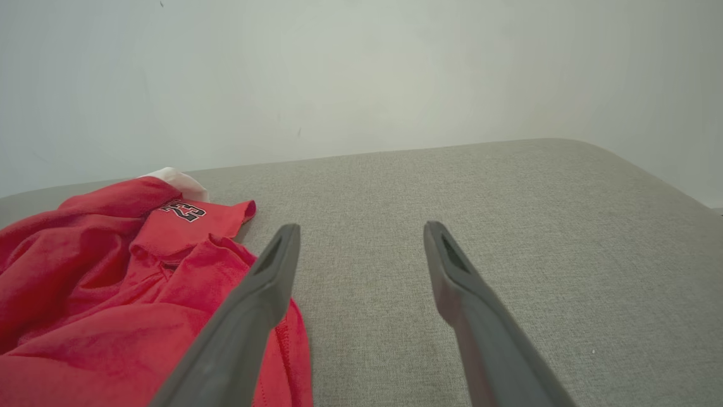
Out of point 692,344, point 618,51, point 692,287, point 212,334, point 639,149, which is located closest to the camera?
point 212,334

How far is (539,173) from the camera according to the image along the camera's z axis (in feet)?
1.20

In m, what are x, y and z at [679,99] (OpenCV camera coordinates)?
(0.631, -0.209, 0.581)

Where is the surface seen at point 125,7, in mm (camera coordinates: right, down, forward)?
(-409, -340, 555)

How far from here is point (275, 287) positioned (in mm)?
88

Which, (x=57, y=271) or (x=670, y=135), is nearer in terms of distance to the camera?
(x=57, y=271)

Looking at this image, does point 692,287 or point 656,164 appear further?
point 656,164

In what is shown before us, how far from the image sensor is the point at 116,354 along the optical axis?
18.0 centimetres

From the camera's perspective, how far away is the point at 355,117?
2.066ft

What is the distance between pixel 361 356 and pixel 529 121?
60.7 cm

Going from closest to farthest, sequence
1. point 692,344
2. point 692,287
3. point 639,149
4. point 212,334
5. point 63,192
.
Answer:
point 212,334 → point 692,344 → point 692,287 → point 63,192 → point 639,149

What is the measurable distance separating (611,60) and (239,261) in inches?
28.20

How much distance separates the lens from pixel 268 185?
399 mm

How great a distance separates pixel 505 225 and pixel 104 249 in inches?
13.35

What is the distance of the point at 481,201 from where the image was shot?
12.47 inches

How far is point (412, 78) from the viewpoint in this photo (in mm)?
594

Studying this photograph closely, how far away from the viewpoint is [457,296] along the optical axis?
0.08 meters

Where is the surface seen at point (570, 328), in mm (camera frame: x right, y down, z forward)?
(135, 81, 188)

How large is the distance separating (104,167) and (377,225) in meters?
0.70

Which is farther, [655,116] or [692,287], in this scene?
[655,116]

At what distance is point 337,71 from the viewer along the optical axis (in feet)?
1.95

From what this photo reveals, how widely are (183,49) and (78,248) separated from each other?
0.48 m

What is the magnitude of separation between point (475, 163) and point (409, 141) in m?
0.26
